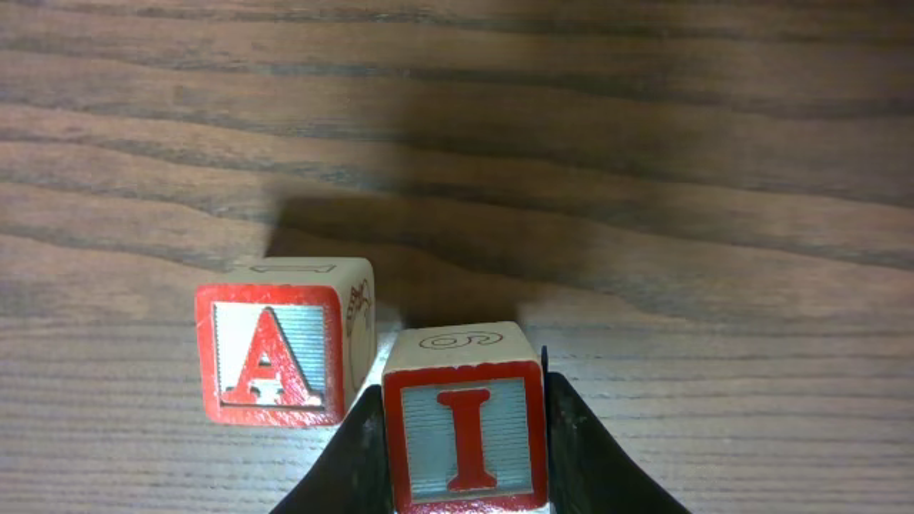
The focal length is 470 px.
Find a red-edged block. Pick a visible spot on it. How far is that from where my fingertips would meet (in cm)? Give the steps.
Where the fingertips would meet: at (451, 425), depth ~ 9.5 cm
Red-edged block: at (464, 407), depth ~ 8.4 cm
Ahead = object depth - fingertip depth = 8.4 - 9.5 = -1.1 cm
Right of the fingertips ~ 0.2 cm
Down from the fingertips ~ -0.7 cm
Distance = sqrt(ahead**2 + right**2 + down**2) = sqrt((-1.1)**2 + 0.2**2 + (-0.7)**2) = 1.3 cm
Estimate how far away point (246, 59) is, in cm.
11.2
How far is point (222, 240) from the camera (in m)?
0.120
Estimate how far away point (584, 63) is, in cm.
10.9
